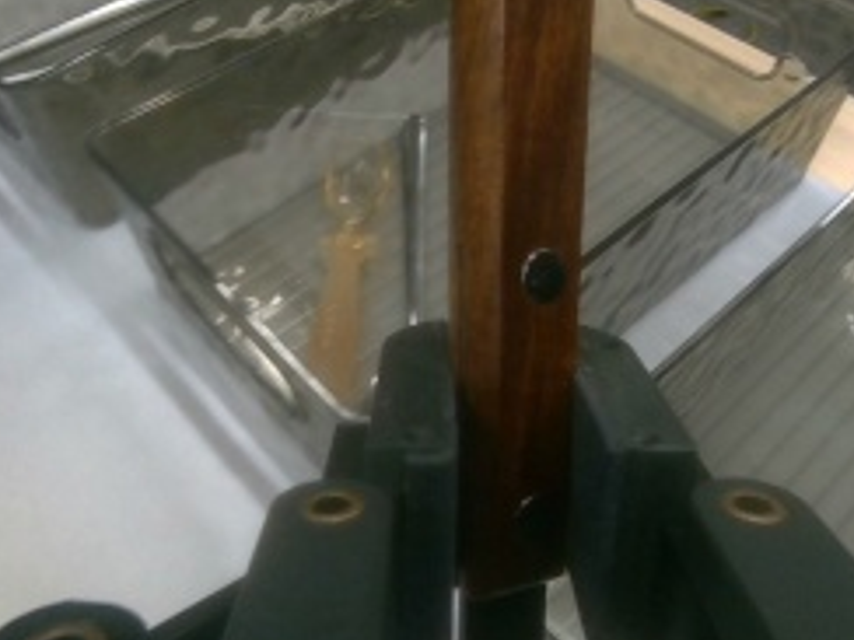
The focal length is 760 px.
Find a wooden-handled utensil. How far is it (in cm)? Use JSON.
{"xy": [523, 176], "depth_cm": 7.7}
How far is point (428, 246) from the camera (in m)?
0.323
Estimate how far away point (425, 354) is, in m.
0.093
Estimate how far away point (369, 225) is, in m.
0.330
